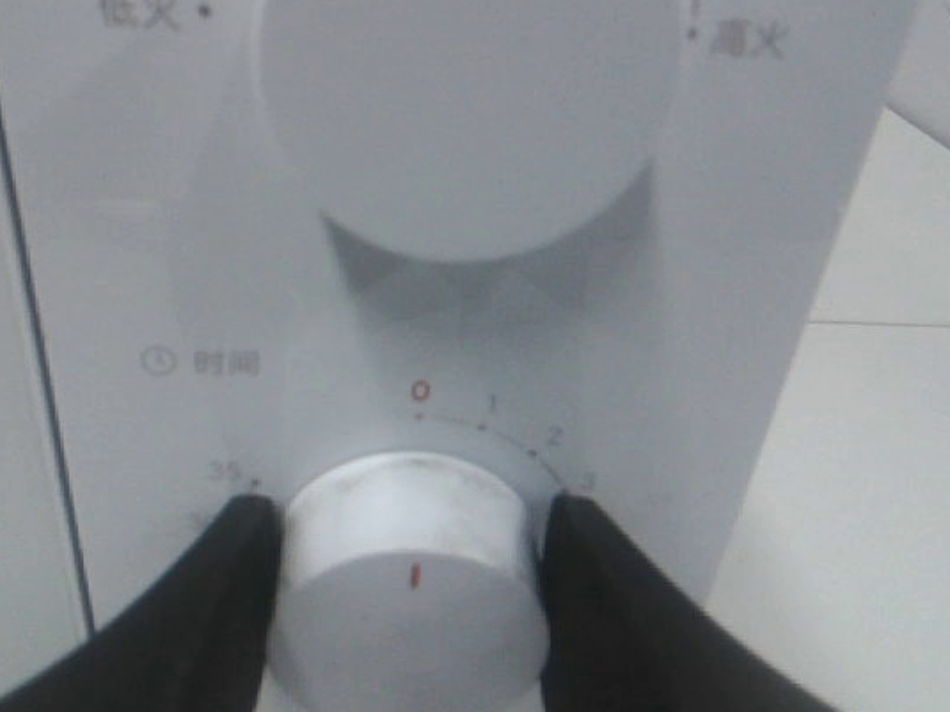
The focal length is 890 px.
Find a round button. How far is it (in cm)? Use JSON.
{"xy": [467, 96], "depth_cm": 7.2}
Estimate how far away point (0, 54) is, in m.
0.086
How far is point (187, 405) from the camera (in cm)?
10.8
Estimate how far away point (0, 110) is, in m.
0.089
